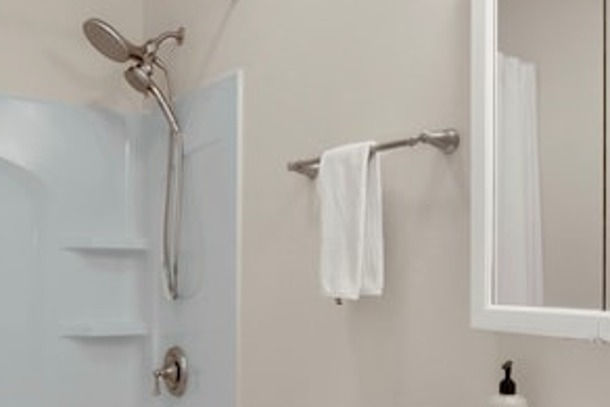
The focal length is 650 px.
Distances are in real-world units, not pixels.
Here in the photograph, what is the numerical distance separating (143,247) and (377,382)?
133cm

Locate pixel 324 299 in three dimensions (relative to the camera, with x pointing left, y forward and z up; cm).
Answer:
(-5, 161, -24)

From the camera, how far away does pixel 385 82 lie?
57.8 inches

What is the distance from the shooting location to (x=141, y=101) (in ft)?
8.63

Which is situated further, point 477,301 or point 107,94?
point 107,94

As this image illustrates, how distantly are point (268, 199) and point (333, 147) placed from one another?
318 mm

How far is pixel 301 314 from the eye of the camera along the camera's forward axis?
1.69 meters

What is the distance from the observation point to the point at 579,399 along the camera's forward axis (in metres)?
1.03

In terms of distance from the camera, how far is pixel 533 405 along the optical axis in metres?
1.10

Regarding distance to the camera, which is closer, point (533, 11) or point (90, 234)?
point (533, 11)

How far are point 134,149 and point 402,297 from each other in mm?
1558

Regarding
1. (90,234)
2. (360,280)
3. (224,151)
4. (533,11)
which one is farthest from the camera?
(90,234)

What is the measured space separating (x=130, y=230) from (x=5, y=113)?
0.59 metres

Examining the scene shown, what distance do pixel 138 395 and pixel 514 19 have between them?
197 centimetres

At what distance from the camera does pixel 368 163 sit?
139cm

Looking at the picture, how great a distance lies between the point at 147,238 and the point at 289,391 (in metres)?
1.07

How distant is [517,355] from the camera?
114 cm

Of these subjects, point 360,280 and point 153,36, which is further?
point 153,36

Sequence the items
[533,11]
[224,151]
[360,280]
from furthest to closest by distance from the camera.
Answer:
[224,151] → [360,280] → [533,11]

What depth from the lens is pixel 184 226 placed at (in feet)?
7.47

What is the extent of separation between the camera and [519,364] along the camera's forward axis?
3.71 feet

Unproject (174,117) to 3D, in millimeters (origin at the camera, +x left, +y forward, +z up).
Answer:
(447, 2311, 287)

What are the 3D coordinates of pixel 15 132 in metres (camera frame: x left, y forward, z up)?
(1.00, 2.35, 0.24)
